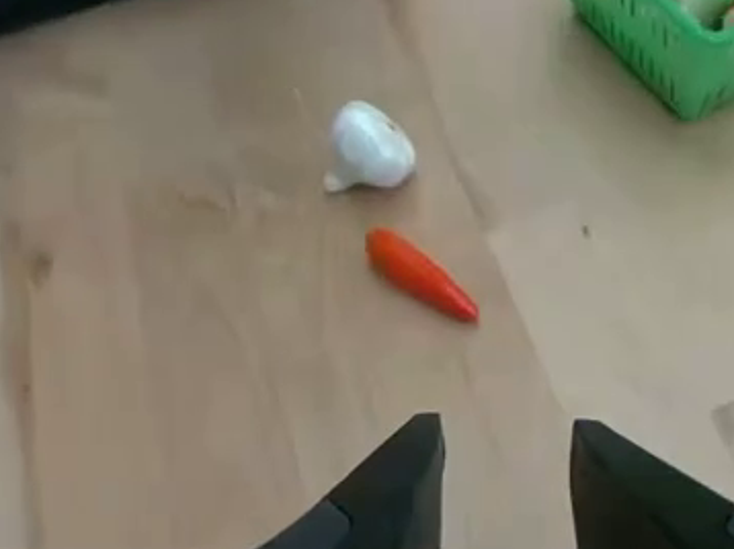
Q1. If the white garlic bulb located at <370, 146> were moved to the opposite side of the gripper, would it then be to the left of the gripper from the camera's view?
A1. no

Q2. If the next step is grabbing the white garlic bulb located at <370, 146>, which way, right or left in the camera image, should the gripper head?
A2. left

